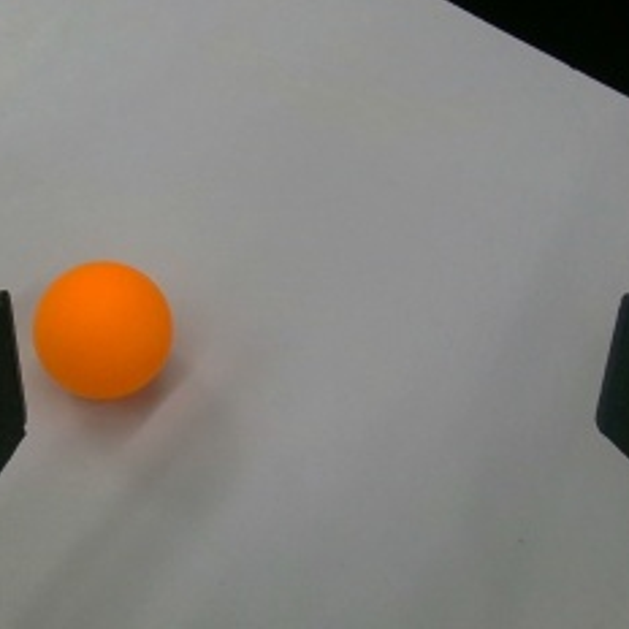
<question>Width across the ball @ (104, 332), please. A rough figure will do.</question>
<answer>4 cm</answer>
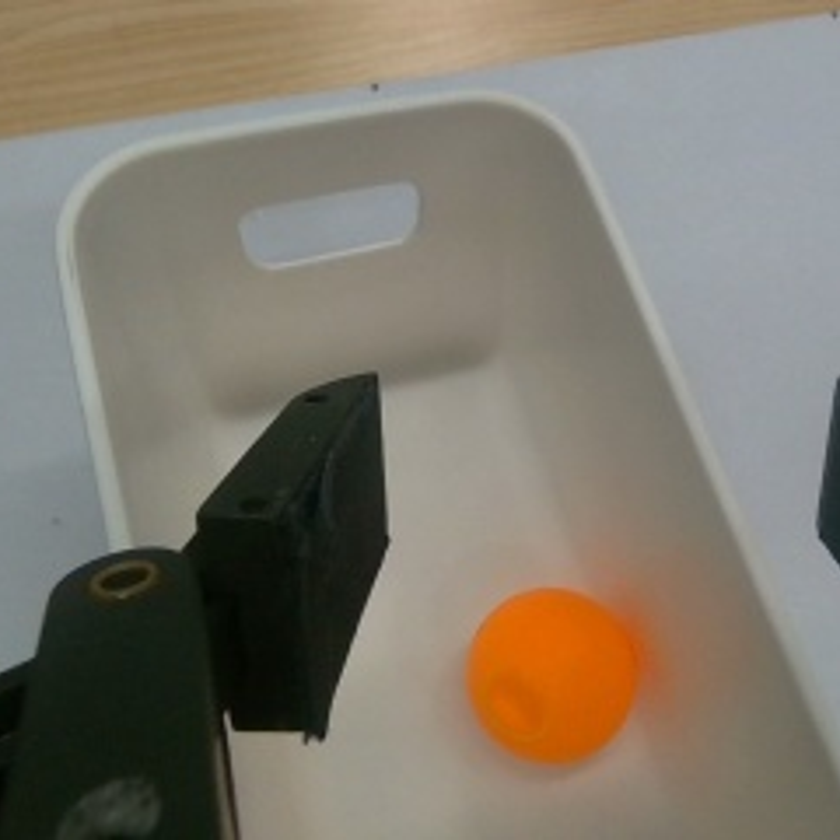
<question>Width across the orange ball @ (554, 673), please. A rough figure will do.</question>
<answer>4 cm</answer>
